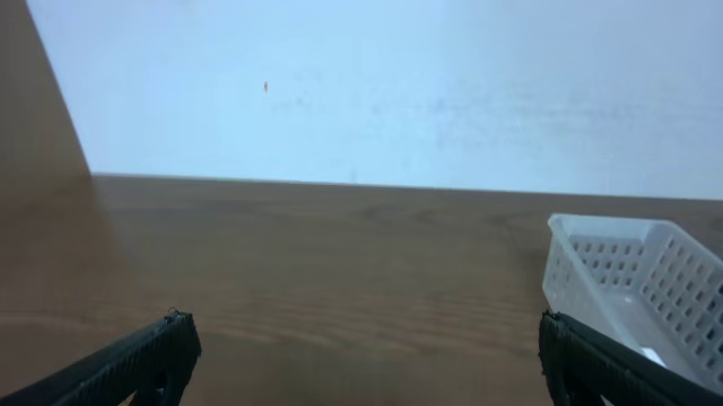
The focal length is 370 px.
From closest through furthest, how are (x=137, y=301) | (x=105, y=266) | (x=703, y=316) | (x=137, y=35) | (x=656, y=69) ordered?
1. (x=703, y=316)
2. (x=137, y=301)
3. (x=105, y=266)
4. (x=656, y=69)
5. (x=137, y=35)

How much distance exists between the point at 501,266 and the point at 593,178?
28.6 cm

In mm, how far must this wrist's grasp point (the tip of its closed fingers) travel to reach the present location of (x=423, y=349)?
270

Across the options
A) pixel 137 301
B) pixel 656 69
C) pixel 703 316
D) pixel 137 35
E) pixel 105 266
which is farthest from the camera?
pixel 137 35

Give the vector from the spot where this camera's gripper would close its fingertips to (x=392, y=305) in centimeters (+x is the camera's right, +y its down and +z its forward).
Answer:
(3.1, 7.4, 29.4)

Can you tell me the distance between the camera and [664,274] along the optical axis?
36.5 cm

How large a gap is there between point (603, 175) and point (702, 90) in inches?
6.58

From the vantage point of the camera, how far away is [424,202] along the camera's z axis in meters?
0.59

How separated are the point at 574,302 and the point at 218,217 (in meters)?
0.46

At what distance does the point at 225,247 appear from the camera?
0.48 metres

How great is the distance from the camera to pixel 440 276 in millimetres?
430

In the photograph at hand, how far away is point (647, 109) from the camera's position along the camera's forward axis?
54.3 cm

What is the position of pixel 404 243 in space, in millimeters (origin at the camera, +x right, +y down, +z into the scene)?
(54, 53, 490)

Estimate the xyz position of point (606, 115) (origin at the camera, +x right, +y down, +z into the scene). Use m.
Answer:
(0.367, -0.133, 0.552)

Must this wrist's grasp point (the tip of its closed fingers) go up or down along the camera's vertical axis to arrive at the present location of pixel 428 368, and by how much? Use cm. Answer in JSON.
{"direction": "down", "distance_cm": 11.1}

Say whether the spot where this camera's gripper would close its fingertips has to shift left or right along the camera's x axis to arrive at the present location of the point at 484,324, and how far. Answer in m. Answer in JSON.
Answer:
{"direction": "right", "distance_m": 0.121}

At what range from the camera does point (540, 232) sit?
51.7cm

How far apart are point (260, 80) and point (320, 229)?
0.25 meters

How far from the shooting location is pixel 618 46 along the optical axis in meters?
0.51

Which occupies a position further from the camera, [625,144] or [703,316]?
[625,144]

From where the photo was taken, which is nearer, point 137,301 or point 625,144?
point 137,301

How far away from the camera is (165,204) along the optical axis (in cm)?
57.4

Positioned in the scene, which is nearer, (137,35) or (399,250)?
(399,250)

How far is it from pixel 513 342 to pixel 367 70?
410 mm

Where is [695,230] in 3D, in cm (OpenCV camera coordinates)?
(47.9, 3.9, 52.5)

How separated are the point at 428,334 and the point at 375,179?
328 millimetres

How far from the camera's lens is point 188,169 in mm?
653
